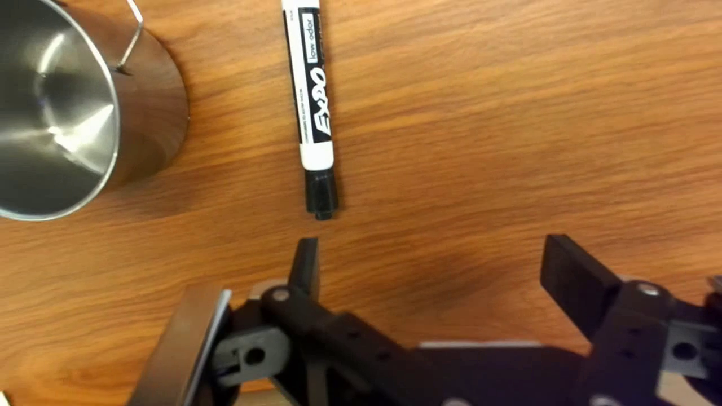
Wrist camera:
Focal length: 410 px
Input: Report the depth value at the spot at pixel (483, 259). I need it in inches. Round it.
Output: Maybe 9 in.
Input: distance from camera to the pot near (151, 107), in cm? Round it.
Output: It's roughly 19 cm from the lens.
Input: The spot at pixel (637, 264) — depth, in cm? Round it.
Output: Roughly 23 cm.
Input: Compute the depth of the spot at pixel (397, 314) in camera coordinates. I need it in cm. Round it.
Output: Maybe 26 cm.
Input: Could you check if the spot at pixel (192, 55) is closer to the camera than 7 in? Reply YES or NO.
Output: NO.
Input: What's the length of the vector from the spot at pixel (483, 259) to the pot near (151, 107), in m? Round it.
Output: 0.19 m
